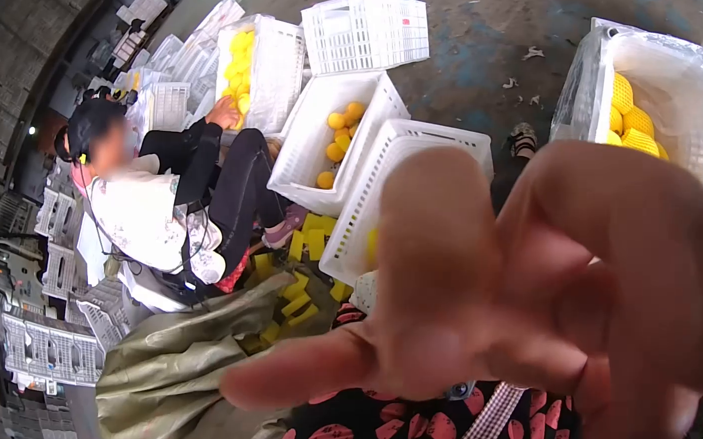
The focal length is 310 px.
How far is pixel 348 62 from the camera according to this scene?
894 millimetres

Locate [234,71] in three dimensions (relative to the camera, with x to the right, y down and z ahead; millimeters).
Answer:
(-475, -569, 1046)

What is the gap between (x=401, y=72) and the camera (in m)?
1.12

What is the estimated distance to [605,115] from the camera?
36.1 cm

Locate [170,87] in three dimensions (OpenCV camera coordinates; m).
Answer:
(-1.074, -0.732, 1.431)

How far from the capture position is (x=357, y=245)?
839mm

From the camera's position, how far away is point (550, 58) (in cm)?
87.0

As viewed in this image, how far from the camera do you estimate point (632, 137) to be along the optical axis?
38.6cm

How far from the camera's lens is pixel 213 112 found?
96.4 centimetres

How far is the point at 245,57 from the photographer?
97.7cm

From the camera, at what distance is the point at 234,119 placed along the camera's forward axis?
93.7cm
